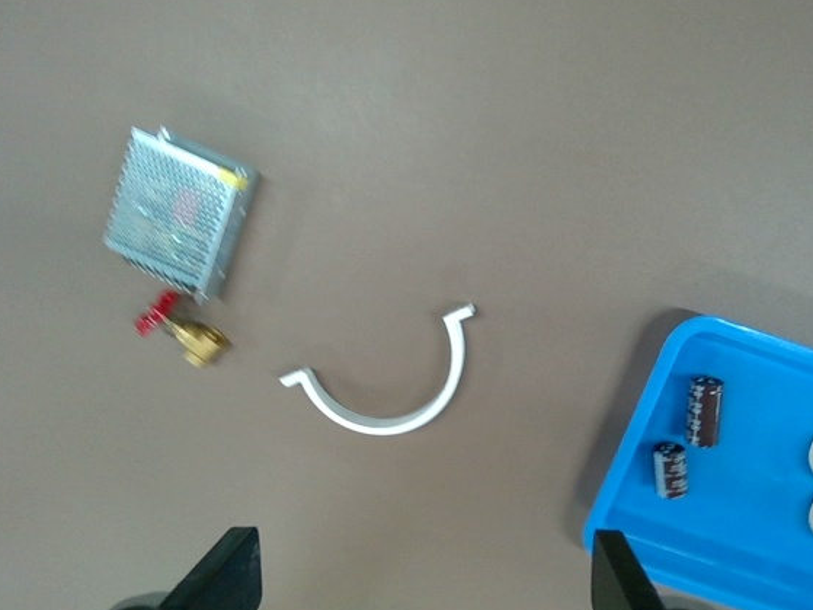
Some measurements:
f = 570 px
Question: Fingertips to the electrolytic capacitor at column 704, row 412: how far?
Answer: 419 mm

